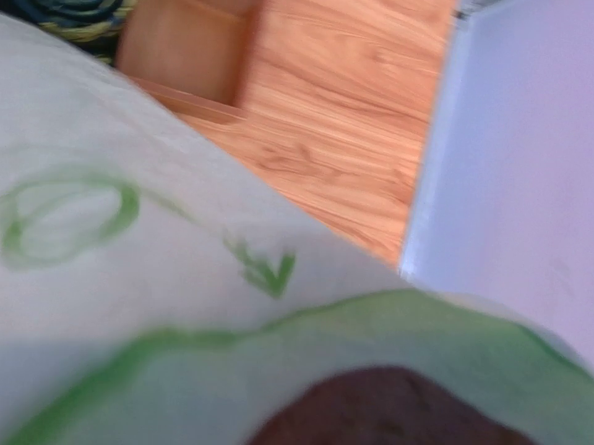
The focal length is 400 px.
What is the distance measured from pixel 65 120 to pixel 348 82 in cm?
28.1

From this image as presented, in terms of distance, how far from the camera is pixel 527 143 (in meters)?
0.40

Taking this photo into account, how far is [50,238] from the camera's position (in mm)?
153

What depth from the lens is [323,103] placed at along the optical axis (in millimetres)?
380

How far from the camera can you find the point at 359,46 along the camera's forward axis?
39.1 centimetres

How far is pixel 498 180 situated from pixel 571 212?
7.8 cm

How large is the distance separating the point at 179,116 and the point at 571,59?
36.7cm

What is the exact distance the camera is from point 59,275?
14.8cm

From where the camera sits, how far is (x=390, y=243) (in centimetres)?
43.6

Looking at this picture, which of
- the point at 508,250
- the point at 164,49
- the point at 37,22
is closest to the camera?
the point at 37,22

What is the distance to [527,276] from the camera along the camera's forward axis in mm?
376

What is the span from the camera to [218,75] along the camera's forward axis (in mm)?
324

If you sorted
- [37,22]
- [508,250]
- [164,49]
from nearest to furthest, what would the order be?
[37,22] < [164,49] < [508,250]

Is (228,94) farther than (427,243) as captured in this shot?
No

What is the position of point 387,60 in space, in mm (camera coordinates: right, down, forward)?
(91, -165, 407)

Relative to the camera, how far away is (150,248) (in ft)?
0.55

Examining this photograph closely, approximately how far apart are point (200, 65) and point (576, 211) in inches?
13.51

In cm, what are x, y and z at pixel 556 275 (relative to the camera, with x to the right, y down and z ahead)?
(22.7, 4.6, 35.6)

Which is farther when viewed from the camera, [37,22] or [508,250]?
[508,250]

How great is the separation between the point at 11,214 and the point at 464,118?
45.6cm

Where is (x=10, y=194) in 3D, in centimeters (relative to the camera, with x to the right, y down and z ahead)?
(-11.5, -1.1, 15.4)

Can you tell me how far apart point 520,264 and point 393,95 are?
0.21 meters

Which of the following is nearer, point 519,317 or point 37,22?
point 37,22
